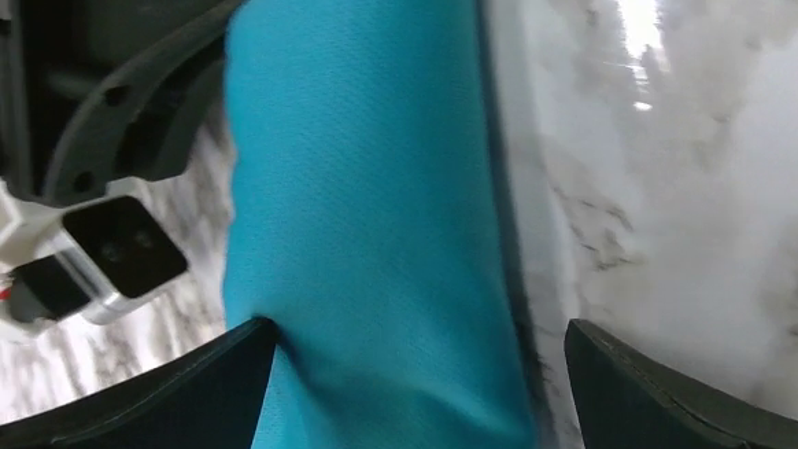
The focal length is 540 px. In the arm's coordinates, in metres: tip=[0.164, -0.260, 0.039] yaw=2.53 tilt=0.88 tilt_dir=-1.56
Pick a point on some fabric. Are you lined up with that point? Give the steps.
Fabric: at (398, 437)
Where the gripper would land if it went straight down: (419, 332)
Offset right in the image ~ 0.005 m (measured in the arm's xy plane; from this camera angle, the point appears left of the landing spot)
Offset up in the image ~ -0.023 m
Image right, in the arm's axes = (cos(yaw), sin(yaw)) = (cos(2.53), sin(2.53)) = (-0.819, 0.574)
Image up, in the arm's axes = (-sin(yaw), cos(yaw)) = (-0.574, -0.819)
Move = offset right * image right + offset up * image up = 0.005 * (-0.819, 0.574) + (-0.023) * (-0.574, -0.819) = (0.009, 0.022) m
Target = tip + move = (0.164, -0.260) + (0.009, 0.022) = (0.173, -0.238) m
Length of the move = sqrt(0.009**2 + 0.022**2) = 0.024 m
Lined up (within 0.02 m)? 0.024 >= 0.02, so no
